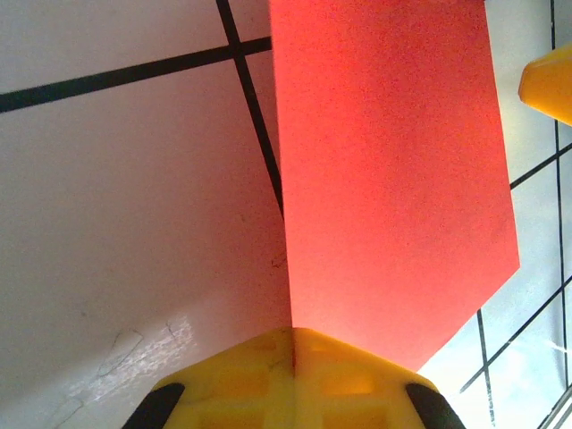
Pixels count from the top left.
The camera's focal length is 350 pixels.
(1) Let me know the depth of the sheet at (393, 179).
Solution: ~14.8 cm.
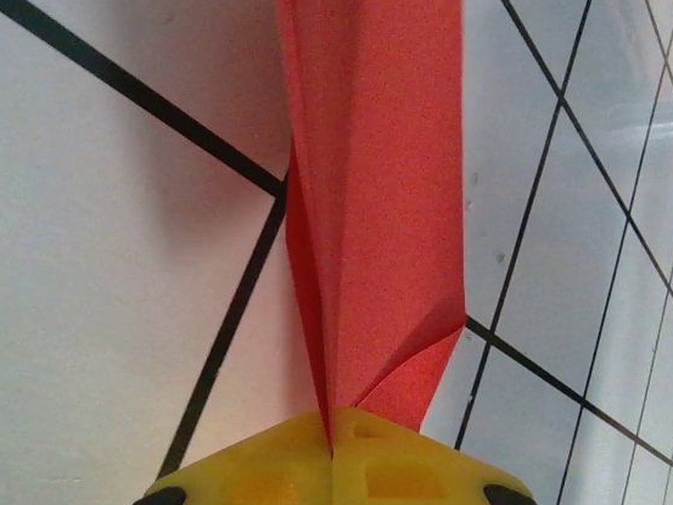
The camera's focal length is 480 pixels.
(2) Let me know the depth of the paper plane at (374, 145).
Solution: ~12.0 cm.
